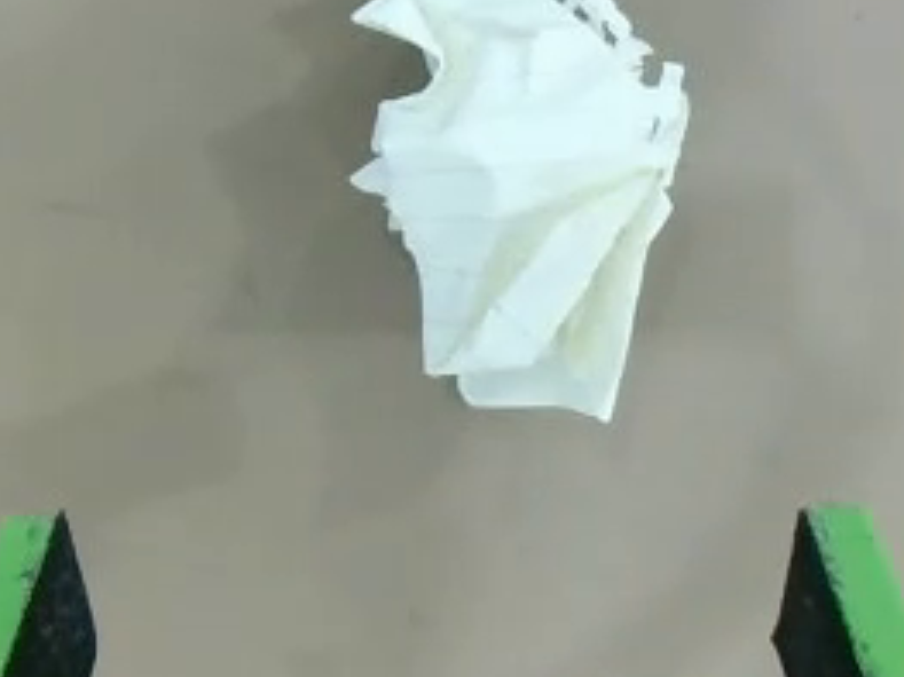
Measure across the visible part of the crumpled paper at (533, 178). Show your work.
Real span ≈ 4.7 cm
Endpoints: (352, 175), (671, 182)
Span in pixels = sqrt((671 - 352)^2 + (182 - 175)^2) = 319 px
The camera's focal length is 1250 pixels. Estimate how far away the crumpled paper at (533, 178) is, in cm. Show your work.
Depth = focal length * real span / span in pixels = 1250 * 4.7 / 319 = 18.4 cm
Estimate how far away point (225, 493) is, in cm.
22.1
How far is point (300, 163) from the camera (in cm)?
20.5
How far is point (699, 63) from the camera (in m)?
0.208
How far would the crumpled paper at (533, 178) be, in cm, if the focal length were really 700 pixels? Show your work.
Depth = focal length * real span / span in pixels = 700 * 4.7 / 319 = 10.3 cm
